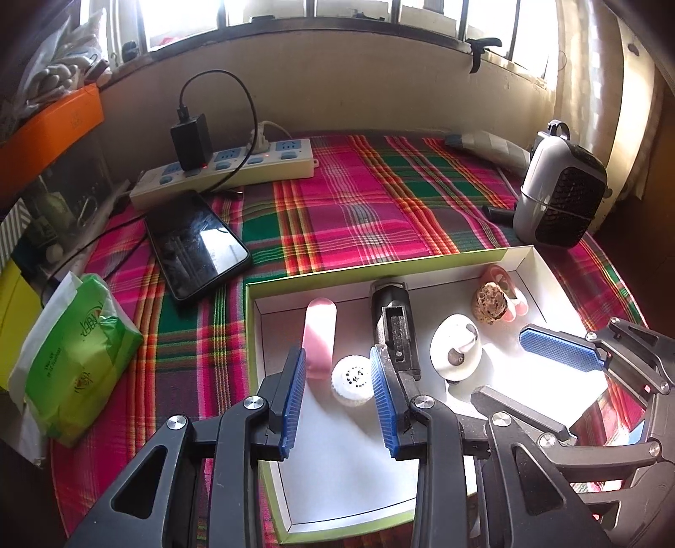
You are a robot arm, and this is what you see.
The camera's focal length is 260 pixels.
**How far back from the lens is pixel <498, 341> in centimeters? Number only.**
17

**How far back from the lens is pixel <372, 134> in centimeters? Number only.**
39

**How far back from the lens is pixel <498, 154> in centimeters? Number only.**
33

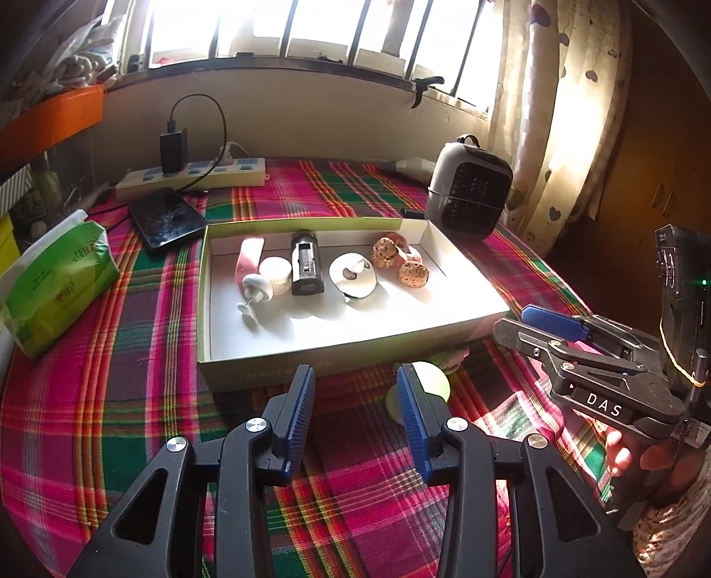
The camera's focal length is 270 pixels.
**How far back from the lens is pixel <169, 414> in centimeters? Number only.**
13

**How far back from the lens is pixel <512, 295> in centimeters? Number only.**
30

**How far back from the lens is pixel <192, 210> in centimeters? Number only.**
27

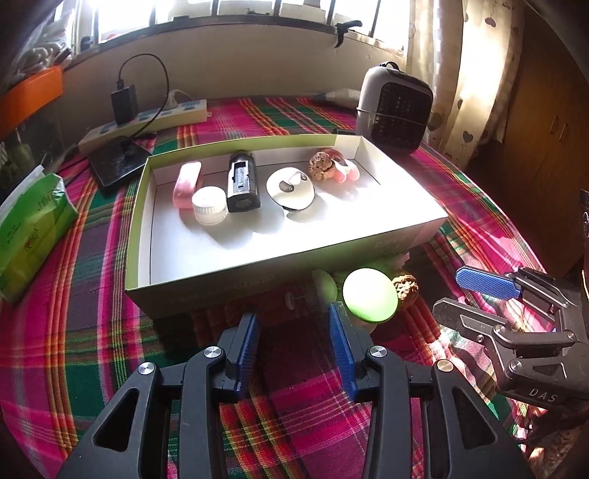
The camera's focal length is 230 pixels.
**How far back from the lens is pixel <264, 118> in centimeters? Number only.**
34

**How far back from the lens is pixel <146, 357> in centimeters? Number only.**
10

**How far back from the lens is pixel <459, 101> in centimeters? Number only.**
51

